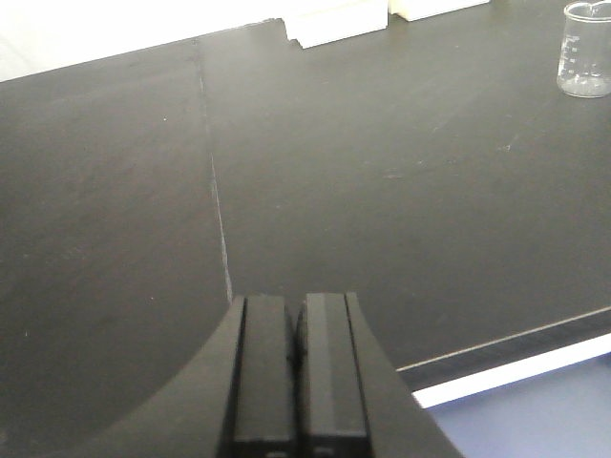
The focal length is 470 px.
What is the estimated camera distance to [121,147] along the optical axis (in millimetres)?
530

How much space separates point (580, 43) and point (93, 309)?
452 mm

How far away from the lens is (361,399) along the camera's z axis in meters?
0.079

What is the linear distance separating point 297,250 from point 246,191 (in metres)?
0.097

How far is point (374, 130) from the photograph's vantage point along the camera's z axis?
460 millimetres

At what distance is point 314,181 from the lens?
0.407 meters

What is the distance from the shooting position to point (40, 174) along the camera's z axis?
20.12 inches

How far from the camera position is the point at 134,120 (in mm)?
585

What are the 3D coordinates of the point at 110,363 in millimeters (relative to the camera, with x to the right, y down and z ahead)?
(-112, 95, 289)

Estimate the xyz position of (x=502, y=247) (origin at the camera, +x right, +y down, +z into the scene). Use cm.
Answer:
(13.5, 2.6, 30.7)

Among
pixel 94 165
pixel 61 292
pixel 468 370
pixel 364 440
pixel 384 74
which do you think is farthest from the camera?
pixel 384 74

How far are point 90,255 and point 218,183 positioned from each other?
12.3 cm

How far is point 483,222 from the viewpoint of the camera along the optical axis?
0.328m

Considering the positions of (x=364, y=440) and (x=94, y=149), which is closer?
(x=364, y=440)

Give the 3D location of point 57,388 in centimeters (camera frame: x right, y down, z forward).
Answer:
(-14.0, 10.7, 28.1)

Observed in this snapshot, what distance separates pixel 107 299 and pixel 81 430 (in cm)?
9.8

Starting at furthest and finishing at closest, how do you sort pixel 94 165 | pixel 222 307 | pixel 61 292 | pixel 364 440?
1. pixel 94 165
2. pixel 61 292
3. pixel 222 307
4. pixel 364 440

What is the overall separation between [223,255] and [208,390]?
0.898 feet

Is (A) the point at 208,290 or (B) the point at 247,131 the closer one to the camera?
(A) the point at 208,290

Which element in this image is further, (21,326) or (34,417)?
(21,326)

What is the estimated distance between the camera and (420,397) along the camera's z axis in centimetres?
26.2

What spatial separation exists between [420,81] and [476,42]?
0.399 ft

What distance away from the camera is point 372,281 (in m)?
0.303
